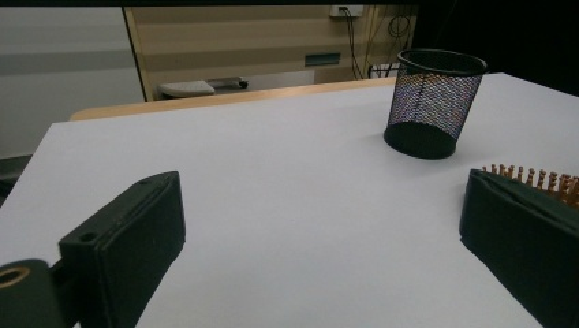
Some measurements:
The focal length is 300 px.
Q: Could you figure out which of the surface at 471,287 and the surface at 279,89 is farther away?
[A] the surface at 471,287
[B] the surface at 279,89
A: [B] the surface at 279,89
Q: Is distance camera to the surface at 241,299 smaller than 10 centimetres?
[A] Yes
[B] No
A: [B] No
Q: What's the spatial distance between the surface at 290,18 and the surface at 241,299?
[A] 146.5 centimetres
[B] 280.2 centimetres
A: [A] 146.5 centimetres
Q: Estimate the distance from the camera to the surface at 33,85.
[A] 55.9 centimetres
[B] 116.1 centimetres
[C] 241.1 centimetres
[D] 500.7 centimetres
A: [B] 116.1 centimetres
